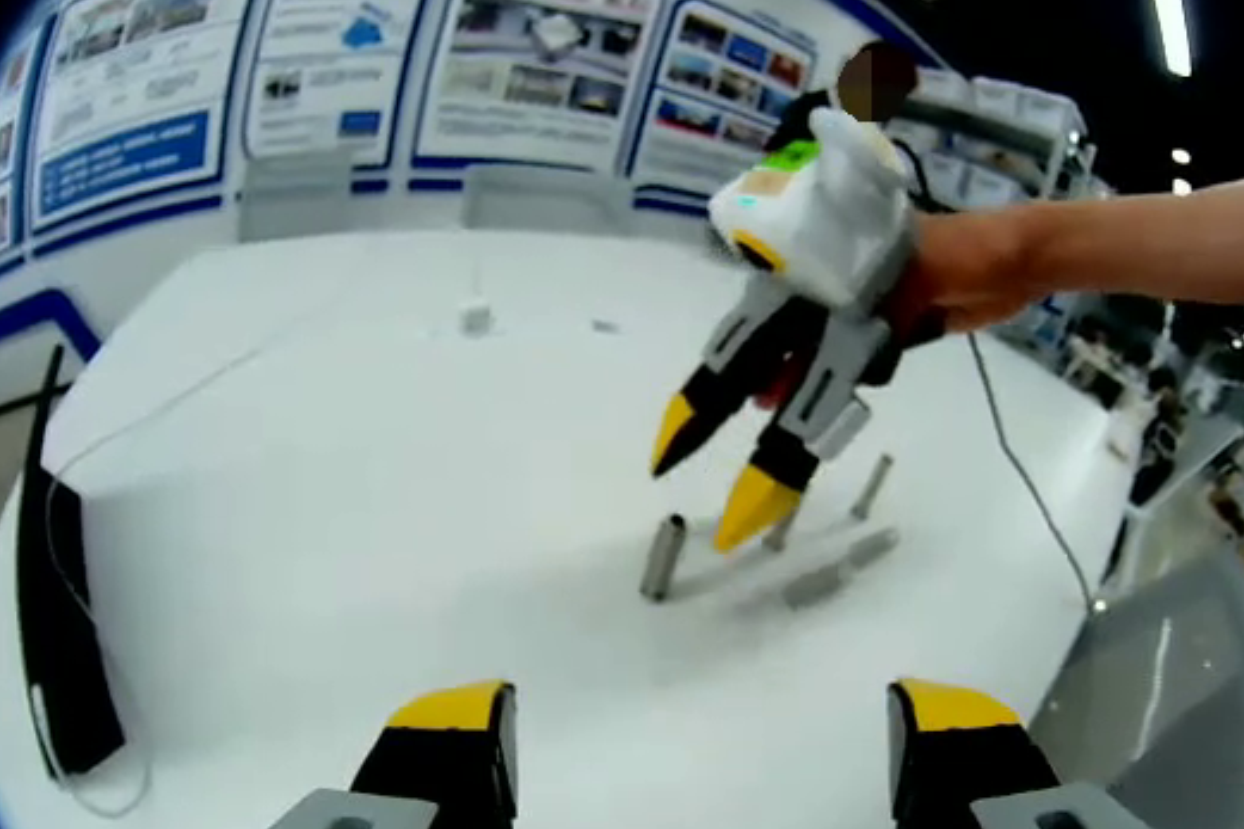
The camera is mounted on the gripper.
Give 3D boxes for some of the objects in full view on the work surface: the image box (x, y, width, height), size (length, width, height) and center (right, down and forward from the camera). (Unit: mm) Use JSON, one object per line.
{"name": "gray metal cylinder", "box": [640, 514, 48, 88], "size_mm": [14, 13, 57], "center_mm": [20, 80, 263]}

